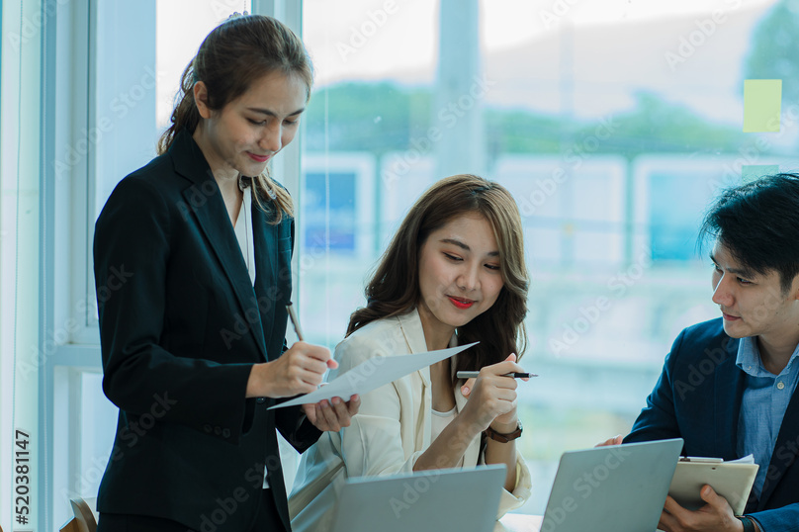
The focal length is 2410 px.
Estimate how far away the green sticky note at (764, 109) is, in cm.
479.3
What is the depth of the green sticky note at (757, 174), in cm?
479.7
